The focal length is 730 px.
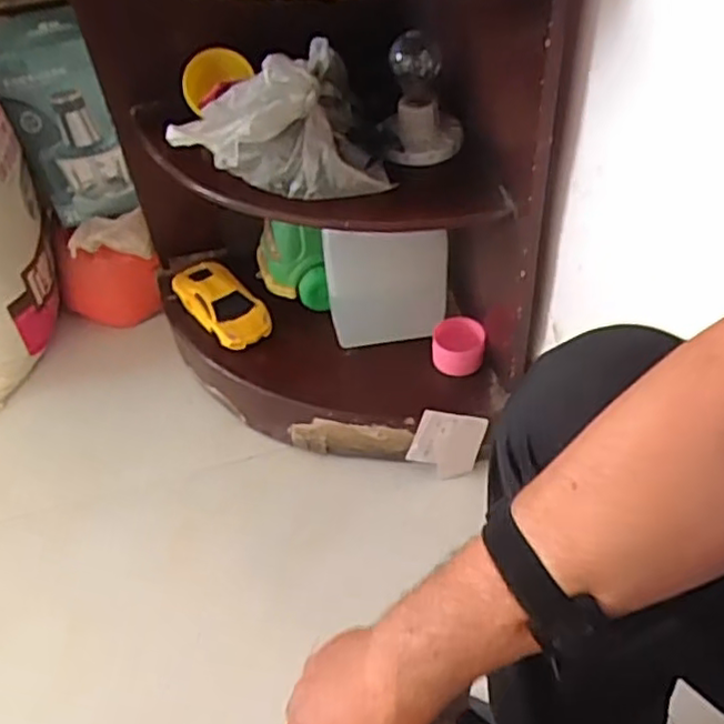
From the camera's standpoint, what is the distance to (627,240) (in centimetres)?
67.6

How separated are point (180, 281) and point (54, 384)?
0.910 feet

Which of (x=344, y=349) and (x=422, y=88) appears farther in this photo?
(x=344, y=349)

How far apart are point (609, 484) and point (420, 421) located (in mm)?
602

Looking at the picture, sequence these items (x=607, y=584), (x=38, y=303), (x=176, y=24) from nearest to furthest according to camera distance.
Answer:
1. (x=607, y=584)
2. (x=176, y=24)
3. (x=38, y=303)

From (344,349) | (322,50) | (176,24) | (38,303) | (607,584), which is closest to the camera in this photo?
(607,584)

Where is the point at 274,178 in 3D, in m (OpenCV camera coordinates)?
(-0.094, -0.199, 0.789)

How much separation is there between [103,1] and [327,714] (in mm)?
799

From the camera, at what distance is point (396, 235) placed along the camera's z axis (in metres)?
0.785

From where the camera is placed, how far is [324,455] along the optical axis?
1.012 m

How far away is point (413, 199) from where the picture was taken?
0.784 m

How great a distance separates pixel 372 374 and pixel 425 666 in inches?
24.72

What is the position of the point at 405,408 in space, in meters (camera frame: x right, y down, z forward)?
(0.056, 0.059, 0.934)

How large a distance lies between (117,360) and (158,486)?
222mm

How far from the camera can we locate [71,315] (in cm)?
116.7

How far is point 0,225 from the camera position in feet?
3.289

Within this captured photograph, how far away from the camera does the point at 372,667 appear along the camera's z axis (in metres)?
0.394

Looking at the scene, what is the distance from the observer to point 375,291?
2.987 ft

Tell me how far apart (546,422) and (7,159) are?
2.814ft

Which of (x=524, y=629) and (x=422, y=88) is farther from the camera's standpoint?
(x=422, y=88)

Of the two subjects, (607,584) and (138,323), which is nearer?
(607,584)

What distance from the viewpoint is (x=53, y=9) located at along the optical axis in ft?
3.349

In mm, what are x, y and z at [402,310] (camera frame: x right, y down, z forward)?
(53, -68, 953)
